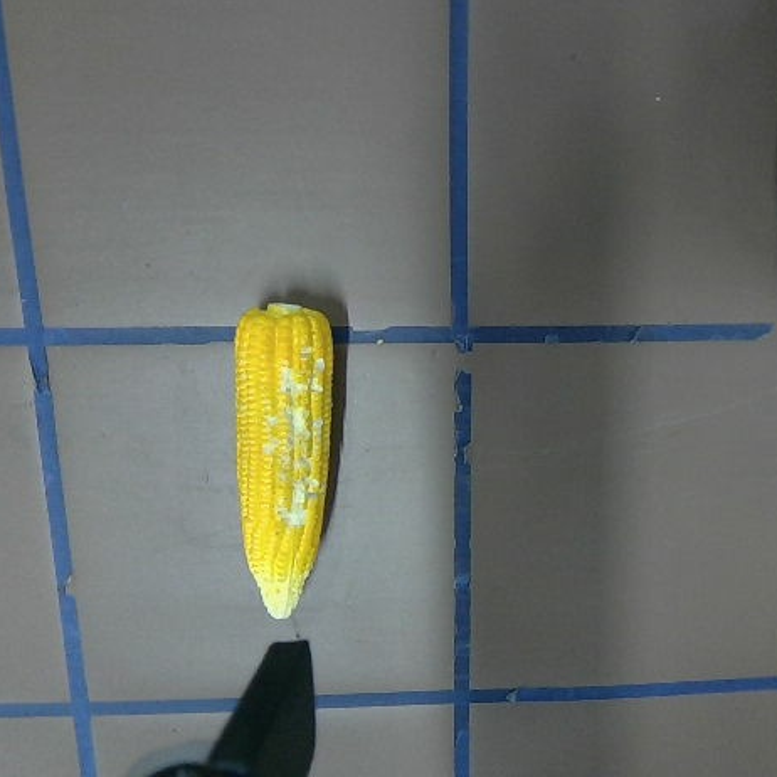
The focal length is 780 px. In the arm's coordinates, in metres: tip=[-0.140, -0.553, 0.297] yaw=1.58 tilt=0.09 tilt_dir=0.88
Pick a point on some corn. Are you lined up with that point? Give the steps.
Corn: pixel (286, 458)
Spot straight below the gripper: (470, 385)
Offset right in the picture ≈ -0.102 m
Offset up in the picture ≈ -0.027 m
Picture right, in the arm's axes = (cos(yaw), sin(yaw)) = (cos(1.58), sin(1.58)) = (-0.009, 1.000)
Picture up, in the arm's axes = (-sin(yaw), cos(yaw)) = (-1.000, -0.009)
Move = offset right * picture right + offset up * picture up = -0.102 * (-0.009, 1.000) + (-0.027) * (-1.000, -0.009) = (0.028, -0.102) m
New position = tip + move = (-0.140, -0.553) + (0.028, -0.102) = (-0.112, -0.655) m
Distance to move = sqrt(0.028^2 + (-0.102)^2) = 0.106 m
Lined up (within 0.02 m)? 0.106 >= 0.02, so no
